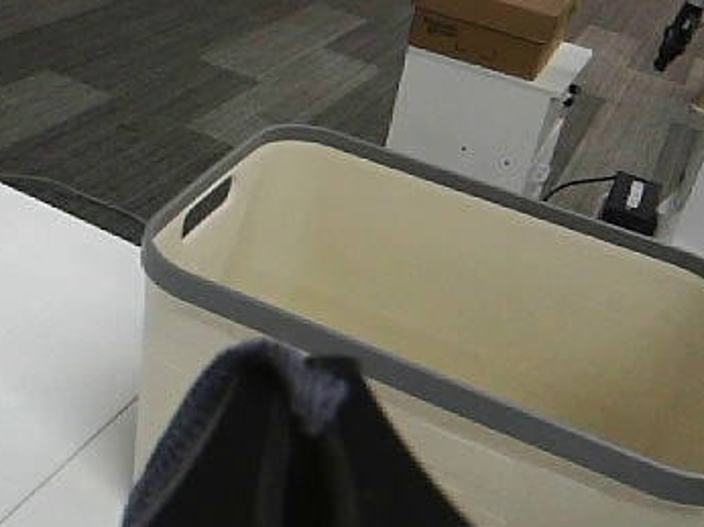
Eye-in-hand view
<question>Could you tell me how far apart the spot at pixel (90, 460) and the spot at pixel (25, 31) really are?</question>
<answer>274.9 centimetres.</answer>
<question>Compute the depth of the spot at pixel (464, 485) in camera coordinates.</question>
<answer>56.0 centimetres.</answer>
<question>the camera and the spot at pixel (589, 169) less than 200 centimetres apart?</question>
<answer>No.</answer>
